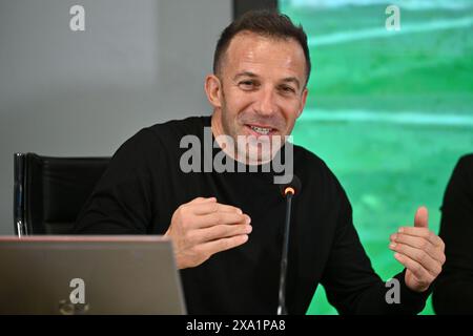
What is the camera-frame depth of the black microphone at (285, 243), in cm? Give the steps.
Edge pixels: (292, 179), (278, 314)
True size across the line of sight ≈ 18.2 cm
Size in the image = √((292 − 278)² + (314 − 179)²) = 136 px
Focal length ≈ 1470 px
Depth = focal length × true size ÷ size in the image = 1470 × 18.2 ÷ 136 = 196.7 cm
